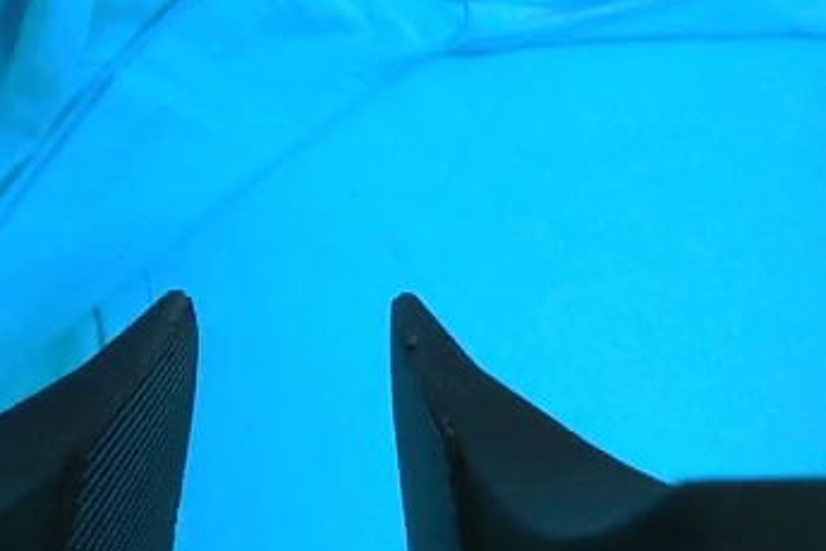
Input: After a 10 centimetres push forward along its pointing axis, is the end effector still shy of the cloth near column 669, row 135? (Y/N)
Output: Y
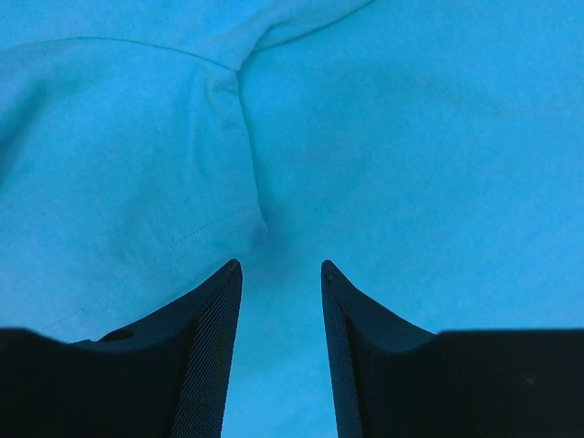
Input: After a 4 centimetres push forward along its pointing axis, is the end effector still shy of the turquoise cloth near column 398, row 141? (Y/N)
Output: Y
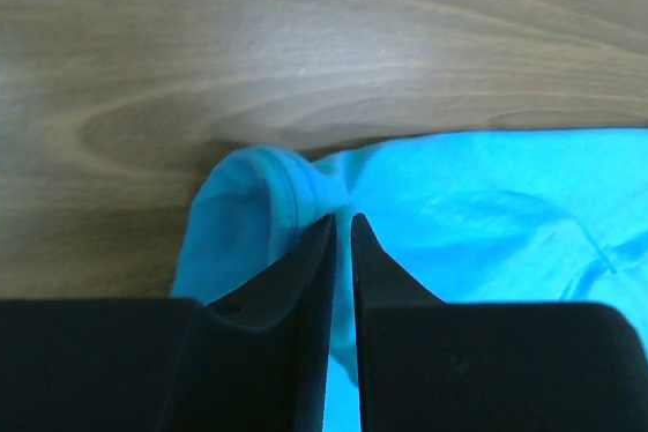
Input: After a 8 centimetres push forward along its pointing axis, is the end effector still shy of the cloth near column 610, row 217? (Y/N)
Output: N
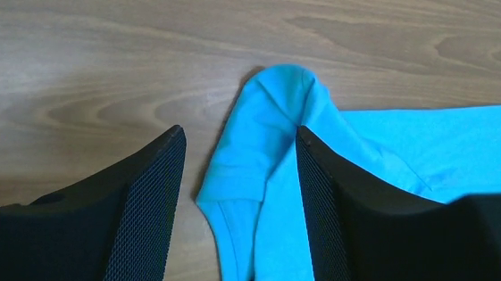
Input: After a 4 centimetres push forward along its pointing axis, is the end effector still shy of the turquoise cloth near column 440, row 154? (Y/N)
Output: Y
